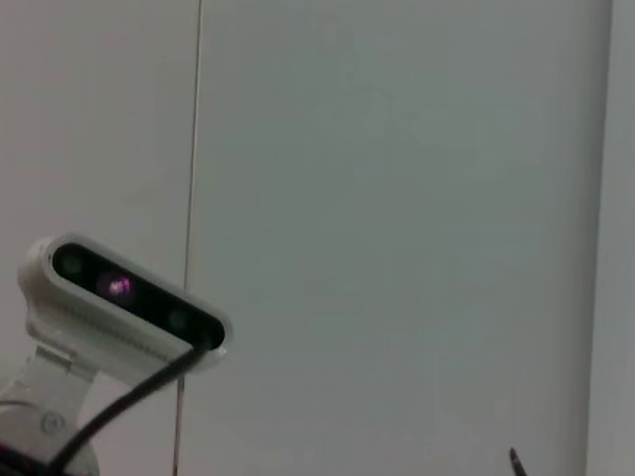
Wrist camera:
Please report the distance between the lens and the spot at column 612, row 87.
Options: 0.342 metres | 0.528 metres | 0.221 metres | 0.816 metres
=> 0.816 metres
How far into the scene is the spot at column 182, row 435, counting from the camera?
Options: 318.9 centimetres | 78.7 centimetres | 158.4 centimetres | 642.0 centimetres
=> 78.7 centimetres
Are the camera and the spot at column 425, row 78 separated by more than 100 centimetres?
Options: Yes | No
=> No
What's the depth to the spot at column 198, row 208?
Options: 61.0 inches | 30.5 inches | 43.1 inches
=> 30.5 inches
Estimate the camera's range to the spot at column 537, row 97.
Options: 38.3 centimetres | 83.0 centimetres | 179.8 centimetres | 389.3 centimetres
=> 83.0 centimetres
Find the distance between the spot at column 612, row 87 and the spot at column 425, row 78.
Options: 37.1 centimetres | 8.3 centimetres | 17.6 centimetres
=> 17.6 centimetres
